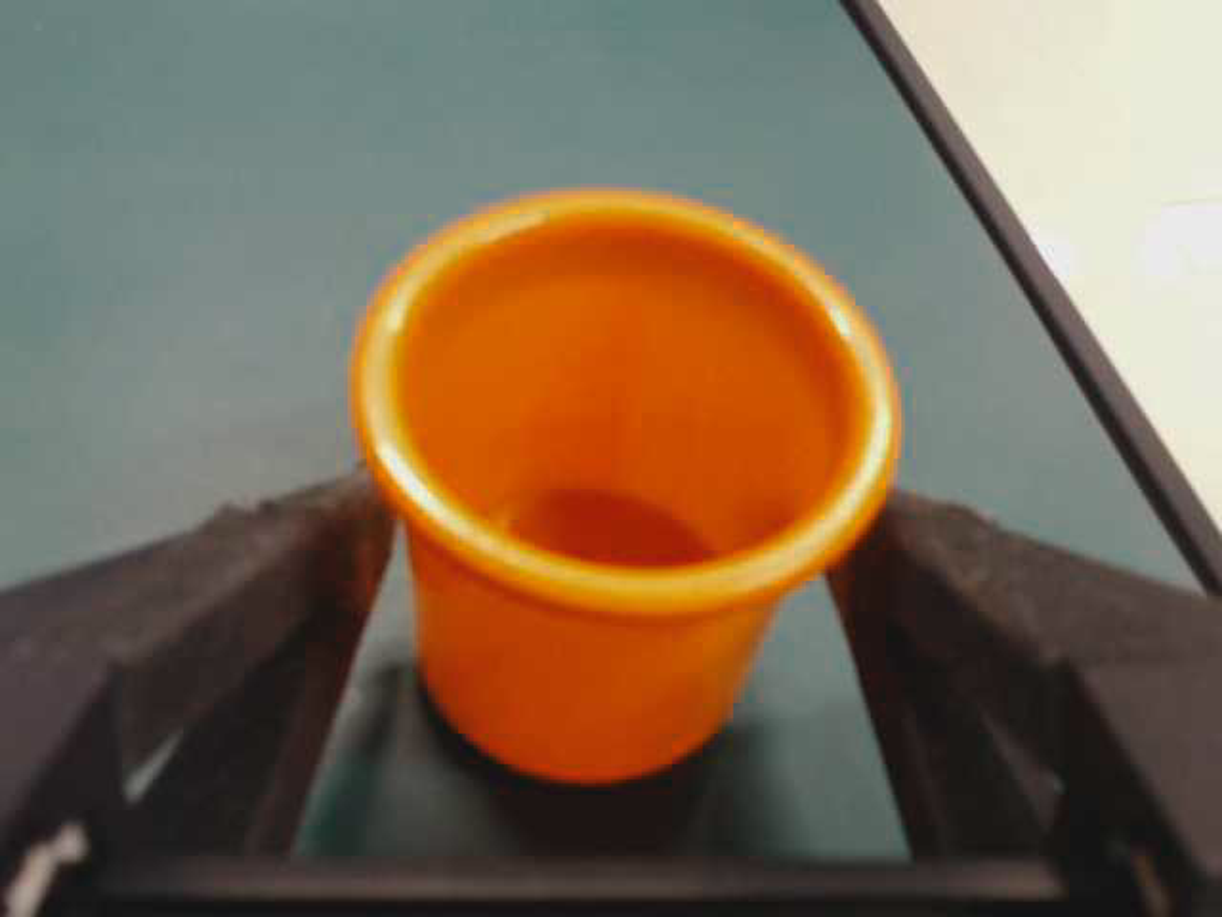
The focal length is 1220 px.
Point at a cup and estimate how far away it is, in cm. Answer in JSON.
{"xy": [621, 480], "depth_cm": 18.3}
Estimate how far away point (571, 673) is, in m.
0.133
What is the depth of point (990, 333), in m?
0.229
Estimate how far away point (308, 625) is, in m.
0.142
